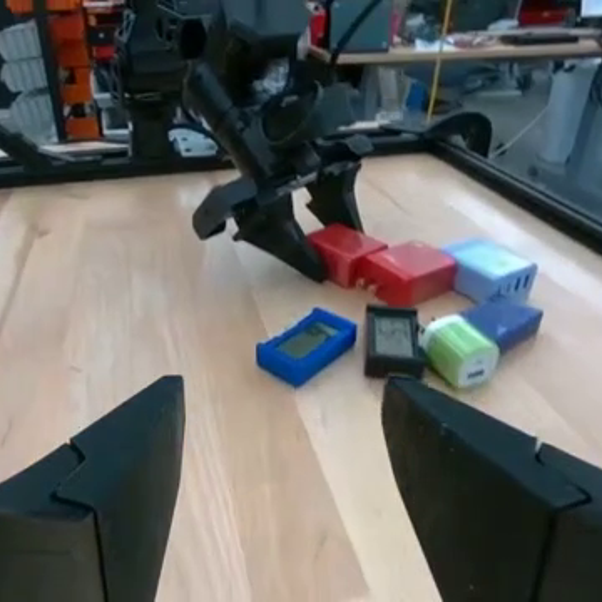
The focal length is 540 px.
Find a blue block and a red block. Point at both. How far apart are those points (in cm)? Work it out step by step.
Blue block: at (497, 275), depth ≈ 37.9 cm
Red block: at (407, 270), depth ≈ 39.0 cm
Offset in the image plane ≈ 6.0 cm
Depth offset = 39.0 − 37.9 = 1.1 cm
Distance = √(offset in the image plane² + depth offset²) = √(6.0² + 1.1²) = 6.1 cm
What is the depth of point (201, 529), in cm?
24.4
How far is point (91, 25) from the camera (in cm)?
226.3
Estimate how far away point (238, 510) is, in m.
0.252
